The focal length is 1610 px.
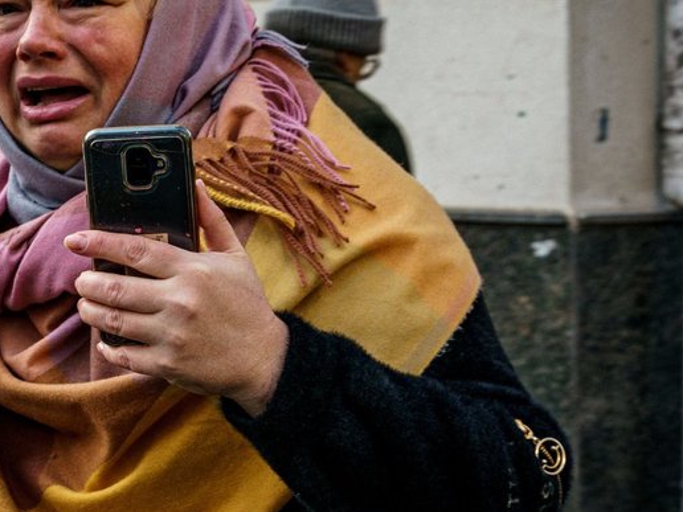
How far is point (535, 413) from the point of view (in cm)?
179

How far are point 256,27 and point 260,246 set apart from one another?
0.43 meters

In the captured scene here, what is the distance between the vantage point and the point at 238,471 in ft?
5.74

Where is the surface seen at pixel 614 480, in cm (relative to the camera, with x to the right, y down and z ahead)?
(88, 73, 533)

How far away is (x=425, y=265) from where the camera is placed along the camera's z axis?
5.92ft

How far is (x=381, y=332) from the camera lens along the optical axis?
177 cm

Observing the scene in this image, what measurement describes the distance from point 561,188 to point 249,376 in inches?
150

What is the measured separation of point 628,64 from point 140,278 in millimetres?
4157

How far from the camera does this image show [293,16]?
15.5ft

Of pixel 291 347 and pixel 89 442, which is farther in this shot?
pixel 89 442

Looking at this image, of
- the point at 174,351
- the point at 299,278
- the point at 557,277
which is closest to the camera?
the point at 174,351

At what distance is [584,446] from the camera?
5.22 meters

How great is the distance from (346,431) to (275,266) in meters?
0.27

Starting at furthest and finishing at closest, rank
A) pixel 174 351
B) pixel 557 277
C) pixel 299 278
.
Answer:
pixel 557 277 → pixel 299 278 → pixel 174 351

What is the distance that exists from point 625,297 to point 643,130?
58 centimetres

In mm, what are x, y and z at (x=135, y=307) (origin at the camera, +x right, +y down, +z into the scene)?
(-184, 46, 1432)

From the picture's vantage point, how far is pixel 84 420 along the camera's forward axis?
5.86 feet

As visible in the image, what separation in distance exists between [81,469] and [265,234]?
342 millimetres

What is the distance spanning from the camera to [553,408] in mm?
5257

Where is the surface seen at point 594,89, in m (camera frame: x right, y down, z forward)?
(0.81, -0.54, 5.27)

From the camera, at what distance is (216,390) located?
1480mm

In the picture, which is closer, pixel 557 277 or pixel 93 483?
pixel 93 483

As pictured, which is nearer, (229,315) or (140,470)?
(229,315)
